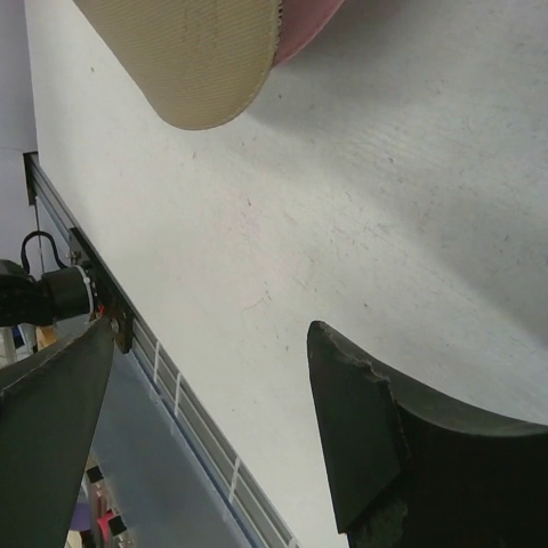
Q1. If the arm adds an item to the left end of the row formed by the pink hat at x=304, y=16 and the tan brim at x=198, y=56, which one does it go next to, the tan brim at x=198, y=56 or the pink hat at x=304, y=16? Answer in JSON.
A1. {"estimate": "the tan brim"}

Q2. Measured horizontally, which is nearer the left border of the photo: the pink hat at x=304, y=16 or the tan brim at x=198, y=56? Answer in JSON.
A2. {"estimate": "the tan brim"}

